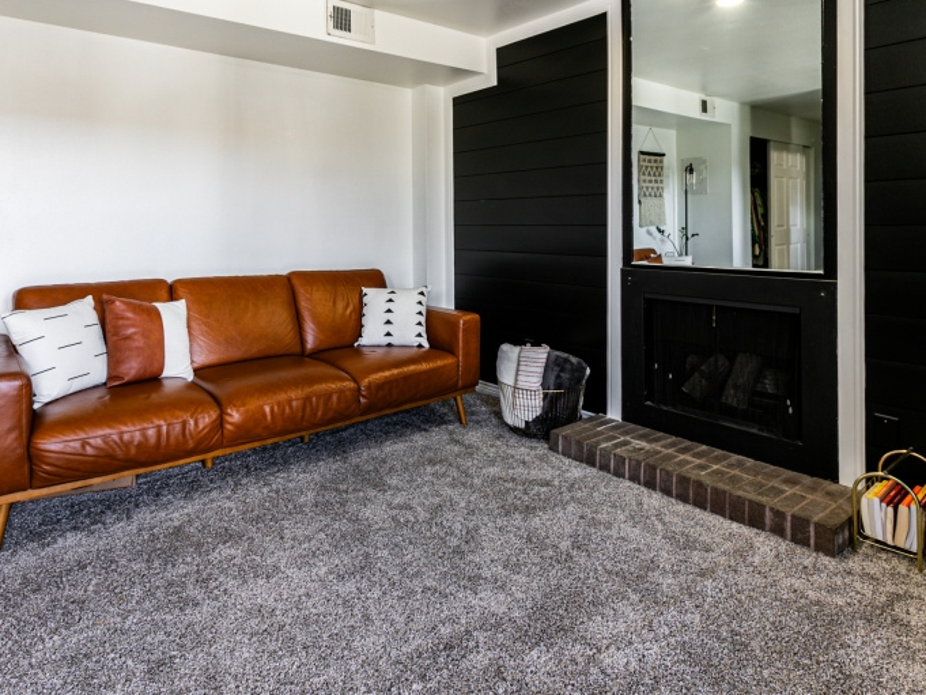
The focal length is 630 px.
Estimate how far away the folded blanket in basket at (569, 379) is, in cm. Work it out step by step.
Edges: (545, 366), (587, 379)
Physical size ≈ 23.6 cm
Size in the image = sqrt((587 - 545)^2 + (379 - 366)^2) = 44 px
Distance from the camera = focal length * physical size / size in the image = 630 * 23.6 / 44 = 337.9 cm
